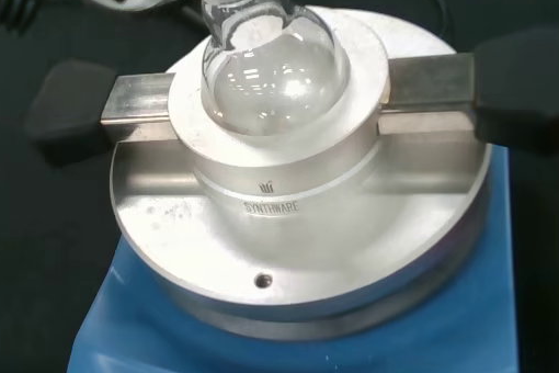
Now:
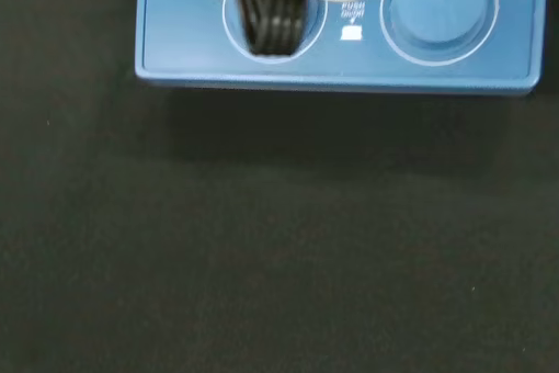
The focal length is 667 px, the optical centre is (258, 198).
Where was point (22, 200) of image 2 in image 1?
out of view
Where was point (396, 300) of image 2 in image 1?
out of view
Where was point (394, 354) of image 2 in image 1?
out of view
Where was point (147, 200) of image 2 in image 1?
out of view
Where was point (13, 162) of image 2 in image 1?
out of view
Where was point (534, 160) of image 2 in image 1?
out of view
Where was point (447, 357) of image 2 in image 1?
out of view
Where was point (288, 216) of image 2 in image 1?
out of view
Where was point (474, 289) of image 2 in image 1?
out of view
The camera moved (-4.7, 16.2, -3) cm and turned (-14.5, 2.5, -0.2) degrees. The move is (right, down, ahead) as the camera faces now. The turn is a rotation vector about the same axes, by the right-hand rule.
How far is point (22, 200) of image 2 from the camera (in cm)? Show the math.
Same point in image 1: out of view, so can't triangulate
Estimated depth ≈ 30.5 cm
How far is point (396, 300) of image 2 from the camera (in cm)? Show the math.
Same point in image 1: out of view, so can't triangulate
Estimated depth ≈ 26.6 cm
